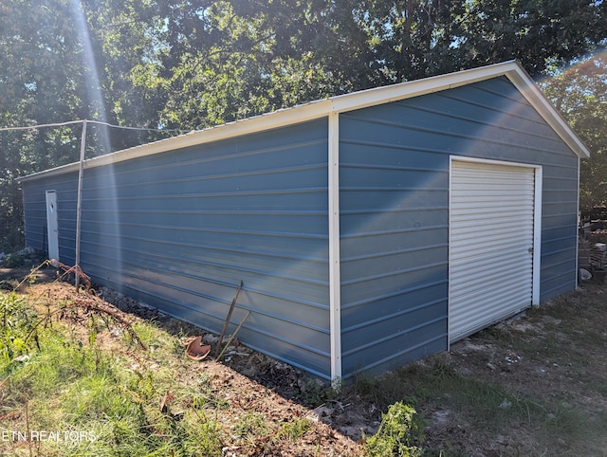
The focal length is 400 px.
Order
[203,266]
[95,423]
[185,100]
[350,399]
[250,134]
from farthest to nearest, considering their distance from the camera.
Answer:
[185,100] → [203,266] → [250,134] → [350,399] → [95,423]

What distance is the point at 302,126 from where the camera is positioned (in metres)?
3.42

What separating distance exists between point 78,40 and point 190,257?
11189 millimetres

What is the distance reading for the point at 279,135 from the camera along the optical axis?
12.0 feet

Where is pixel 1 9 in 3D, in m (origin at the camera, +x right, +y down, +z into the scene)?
(-7.69, -5.59, 10.14)

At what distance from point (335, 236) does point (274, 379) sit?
4.64 feet

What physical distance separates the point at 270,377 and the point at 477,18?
10.1 meters

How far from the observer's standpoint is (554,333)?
15.8 ft

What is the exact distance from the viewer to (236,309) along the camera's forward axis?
4.29m

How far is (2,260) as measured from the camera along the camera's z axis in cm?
1045

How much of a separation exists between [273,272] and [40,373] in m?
2.14

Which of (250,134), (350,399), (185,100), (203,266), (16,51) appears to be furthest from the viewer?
(185,100)

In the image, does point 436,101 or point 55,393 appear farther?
point 436,101

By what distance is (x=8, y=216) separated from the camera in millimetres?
14461

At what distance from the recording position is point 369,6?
30.8 feet

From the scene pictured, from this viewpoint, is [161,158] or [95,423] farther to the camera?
[161,158]

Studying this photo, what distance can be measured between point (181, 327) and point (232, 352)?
1170mm

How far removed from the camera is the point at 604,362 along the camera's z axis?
156 inches

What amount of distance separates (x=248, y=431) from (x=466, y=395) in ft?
5.82

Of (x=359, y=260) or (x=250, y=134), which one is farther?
(x=250, y=134)

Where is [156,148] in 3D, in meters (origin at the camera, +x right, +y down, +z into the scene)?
(-1.93, -1.05, 5.24)

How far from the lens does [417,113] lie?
3.87m

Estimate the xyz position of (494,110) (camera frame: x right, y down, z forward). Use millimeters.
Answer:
(2337, -1444, 4871)
